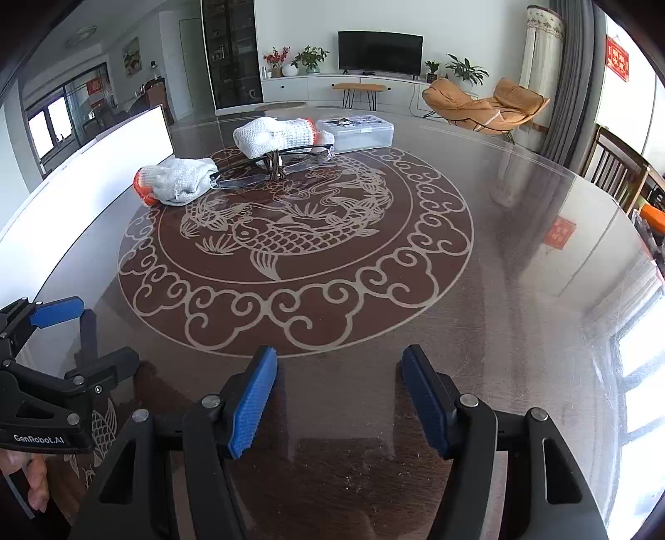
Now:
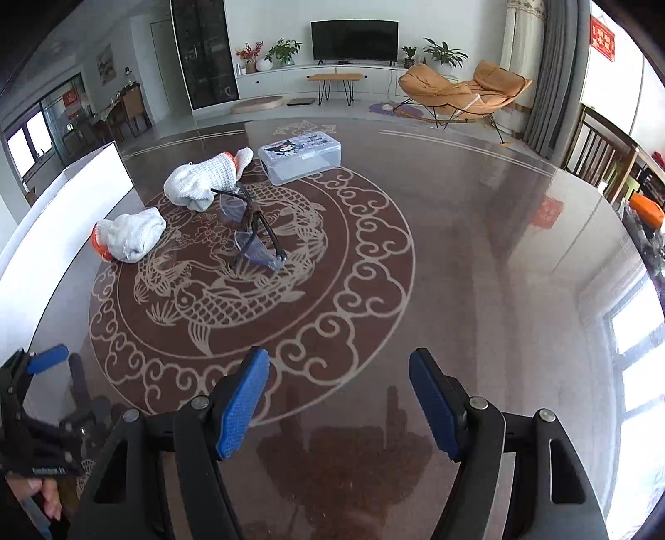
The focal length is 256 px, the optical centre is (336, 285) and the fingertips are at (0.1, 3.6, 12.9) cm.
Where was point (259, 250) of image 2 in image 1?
[326, 197]
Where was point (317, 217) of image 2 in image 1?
[379, 178]
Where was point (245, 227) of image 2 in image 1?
[310, 179]
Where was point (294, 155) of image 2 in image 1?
[354, 128]
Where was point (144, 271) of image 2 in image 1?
[193, 212]
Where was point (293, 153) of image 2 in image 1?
[352, 126]
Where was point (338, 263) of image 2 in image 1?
[406, 212]
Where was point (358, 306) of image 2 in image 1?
[430, 245]
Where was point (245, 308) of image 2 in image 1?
[317, 239]
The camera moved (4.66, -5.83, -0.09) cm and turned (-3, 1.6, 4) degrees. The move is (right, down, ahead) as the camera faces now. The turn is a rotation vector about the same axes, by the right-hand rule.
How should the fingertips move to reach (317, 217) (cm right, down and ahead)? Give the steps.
Same point in image 1: (379, 178)
Lens distortion: too large to triangulate
Depth: about 23.6 cm
Right of the camera = (x - centre x) * depth / focal length = (317 - 336) * 23.6 / 256 = -1.8 cm
Down from the camera = (y - centre y) * depth / focal length = (217 - 285) * 23.6 / 256 = -6.3 cm
From the fingertips = (right, down, depth) - fingertips = (-1.8, -6.3, 23.6) - (0.1, 3.6, 12.9) = (-1.9, -9.9, 10.7) cm
Would the fingertips close on that exact spot? no
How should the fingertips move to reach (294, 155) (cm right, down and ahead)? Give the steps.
Same point in image 1: (354, 128)
Lens distortion: too large to triangulate
Depth: about 25.5 cm
Right of the camera: about -4.6 cm
Down from the camera: about -14.3 cm
From the fingertips = (right, down, depth) - fingertips = (-4.6, -14.3, 25.5) - (0.1, 3.6, 12.9) = (-4.7, -17.9, 12.6) cm
Would the fingertips close on that exact spot? no
